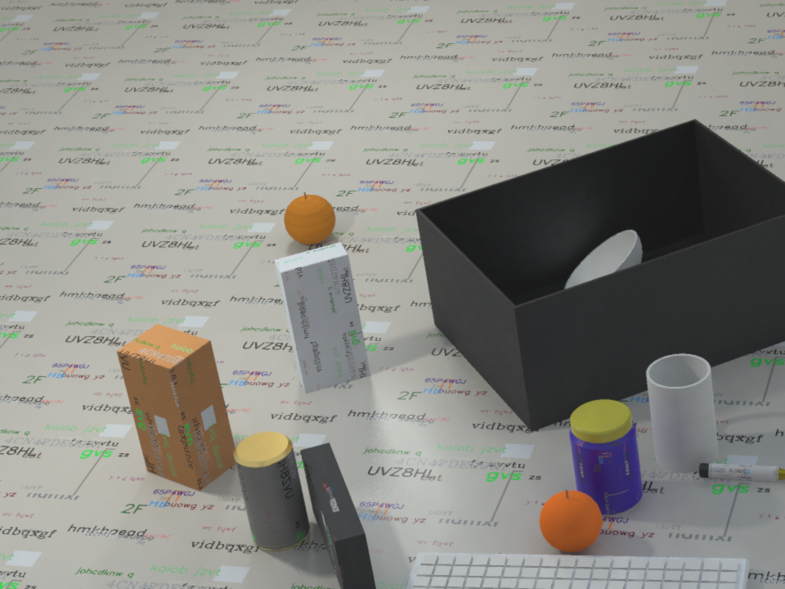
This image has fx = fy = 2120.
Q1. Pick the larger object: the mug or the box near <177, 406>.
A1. the box

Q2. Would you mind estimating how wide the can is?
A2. 0.06 metres

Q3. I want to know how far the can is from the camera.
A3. 2.33 metres

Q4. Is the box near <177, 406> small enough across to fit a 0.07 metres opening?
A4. no

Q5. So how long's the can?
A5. 0.13 metres

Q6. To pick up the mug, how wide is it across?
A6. 0.07 metres

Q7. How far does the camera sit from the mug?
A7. 2.34 metres

